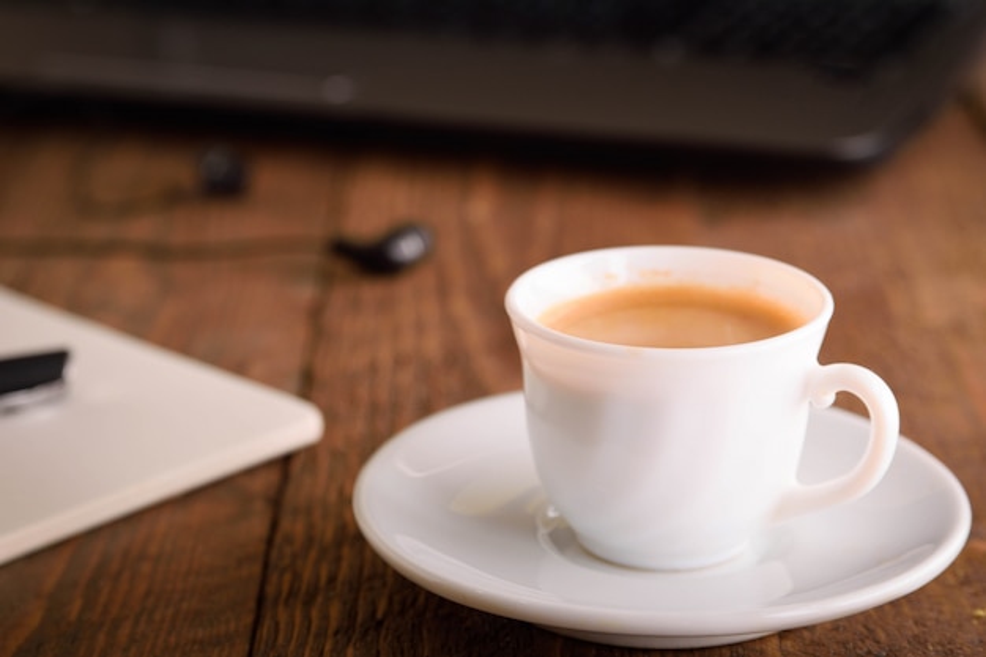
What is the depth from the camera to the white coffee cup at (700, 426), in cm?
58.4
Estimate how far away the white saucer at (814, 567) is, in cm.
59.4
